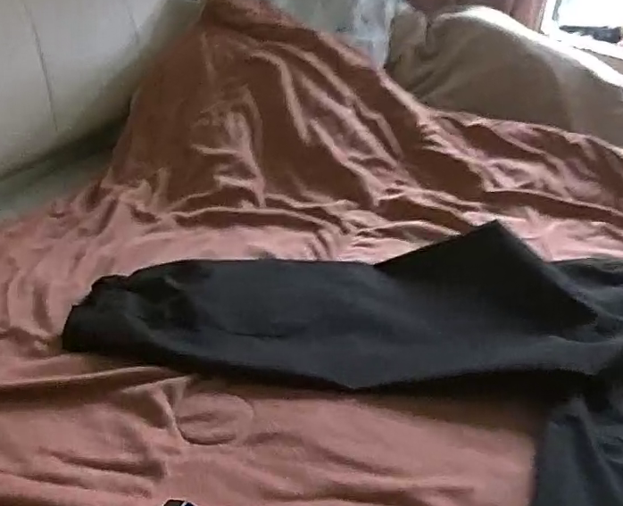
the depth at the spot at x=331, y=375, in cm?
38.9
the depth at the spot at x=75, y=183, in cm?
76.3
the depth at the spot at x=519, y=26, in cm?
110.3
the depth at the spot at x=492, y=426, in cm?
35.5
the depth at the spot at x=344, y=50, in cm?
91.2
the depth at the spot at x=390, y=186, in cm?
74.0
